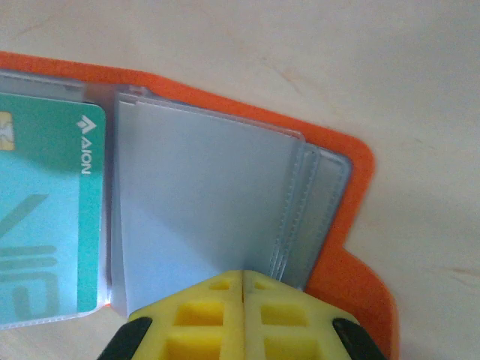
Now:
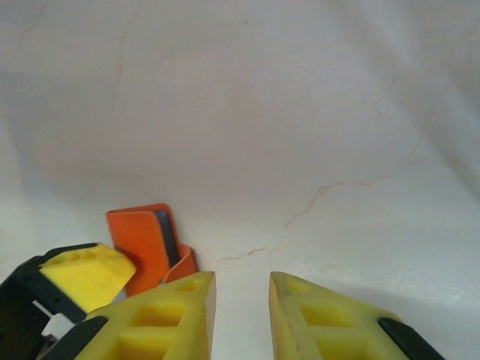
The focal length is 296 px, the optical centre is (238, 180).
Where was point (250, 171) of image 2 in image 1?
out of view
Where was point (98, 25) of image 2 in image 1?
out of view
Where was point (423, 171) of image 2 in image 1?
out of view
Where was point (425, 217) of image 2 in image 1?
out of view
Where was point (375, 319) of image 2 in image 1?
on the gripper
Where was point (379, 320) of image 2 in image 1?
on the gripper
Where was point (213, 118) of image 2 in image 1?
out of view
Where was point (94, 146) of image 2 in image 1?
out of view
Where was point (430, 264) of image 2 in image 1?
out of view
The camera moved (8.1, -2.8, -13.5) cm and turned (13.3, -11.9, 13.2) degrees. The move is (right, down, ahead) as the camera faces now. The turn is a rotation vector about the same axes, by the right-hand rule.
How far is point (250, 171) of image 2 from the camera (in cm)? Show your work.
In image 1: out of view, so can't triangulate
Estimated depth ≈ 16.2 cm
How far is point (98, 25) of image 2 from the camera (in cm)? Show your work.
In image 1: out of view, so can't triangulate
Estimated depth ≈ 21.0 cm
